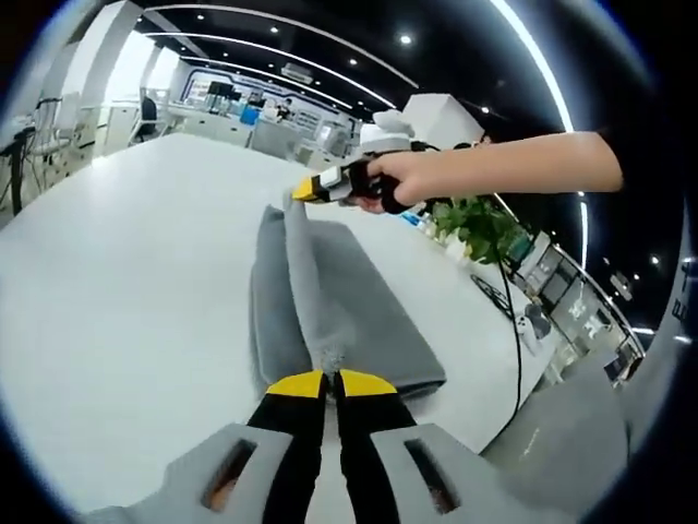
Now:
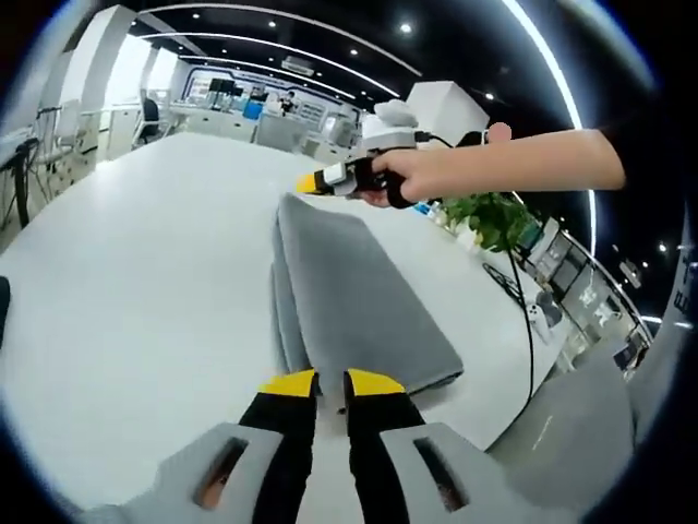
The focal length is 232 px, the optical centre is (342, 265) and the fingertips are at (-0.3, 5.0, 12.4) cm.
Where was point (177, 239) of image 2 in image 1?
[165, 239]
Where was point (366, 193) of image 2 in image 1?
[361, 199]
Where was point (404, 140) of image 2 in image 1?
[400, 144]
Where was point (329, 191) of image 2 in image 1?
[323, 196]
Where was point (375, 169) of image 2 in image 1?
[371, 173]
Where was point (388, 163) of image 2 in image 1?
[384, 166]
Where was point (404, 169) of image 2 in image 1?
[398, 172]
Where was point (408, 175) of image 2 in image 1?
[402, 178]
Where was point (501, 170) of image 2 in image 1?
[497, 171]
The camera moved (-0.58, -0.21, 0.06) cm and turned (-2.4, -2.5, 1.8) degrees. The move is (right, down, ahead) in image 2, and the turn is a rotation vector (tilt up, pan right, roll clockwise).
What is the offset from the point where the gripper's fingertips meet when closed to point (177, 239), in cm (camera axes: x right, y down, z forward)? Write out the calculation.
In image 1: (165, 239)
Lens distortion: too large to triangulate
Depth ~ 22.4 cm
Right of the camera ~ -19.7 cm
Down from the camera ~ -3.1 cm
From the fingertips = (right, down, depth) - fingertips = (-19.7, -3.1, 22.4) - (-0.3, 5.0, 12.4) = (-19.4, -8.1, 10.0) cm
Between the fingers? no
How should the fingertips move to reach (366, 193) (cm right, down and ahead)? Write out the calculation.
In image 1: (361, 199)
Lens distortion: small
Corrected for the turn = (361, 199) rotated by (2.4, 2.5, -1.8) degrees = (369, 187)
Shift in y = 187 - 193 = -6 px, too small to triangulate
Depth ~ 30.4 cm
Right of the camera ~ 3.4 cm
Down from the camera ~ -9.8 cm
From the fingertips = (right, down, depth) - fingertips = (3.4, -9.8, 30.4) - (-0.3, 5.0, 12.4) = (3.7, -14.8, 18.0) cm
Between the fingers? no
